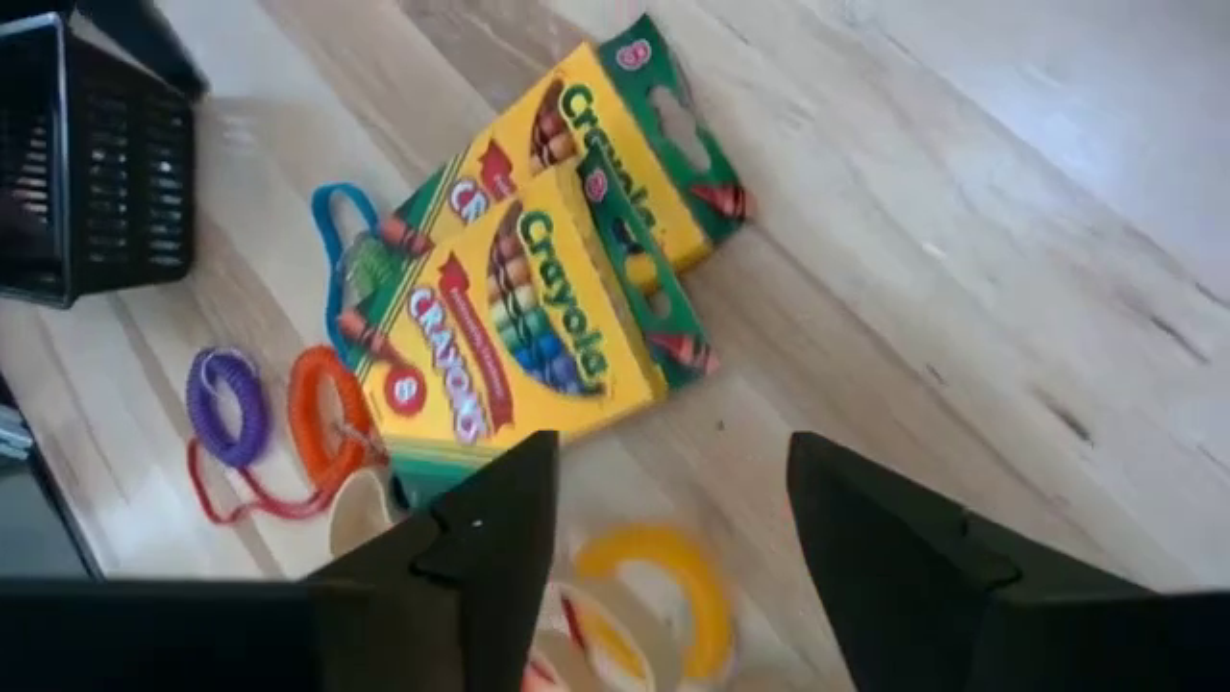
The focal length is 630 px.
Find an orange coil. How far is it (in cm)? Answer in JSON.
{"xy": [318, 364], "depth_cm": 25.4}
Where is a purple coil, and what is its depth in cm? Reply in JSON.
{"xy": [220, 364], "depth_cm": 27.7}
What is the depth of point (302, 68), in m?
0.251
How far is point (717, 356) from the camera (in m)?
0.179
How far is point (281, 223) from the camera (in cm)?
26.4
